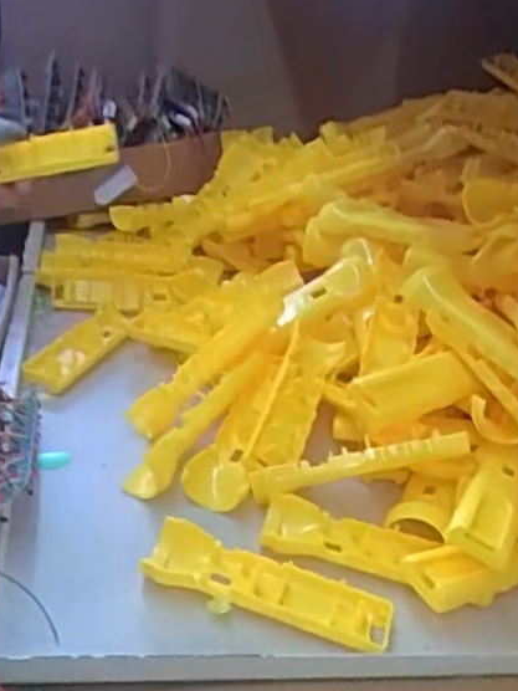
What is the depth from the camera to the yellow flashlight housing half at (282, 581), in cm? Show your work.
Opposite edges: (152, 546), (389, 640)
Actual size across the view ≈ 16.5 cm
Apparent size = √((389 - 152)² + (640 - 546)²) = 255 px
Focal length ≈ 830 px
Distance from the camera = focal length × actual size / apparent size = 830 × 16.5 / 255 = 53.7 cm
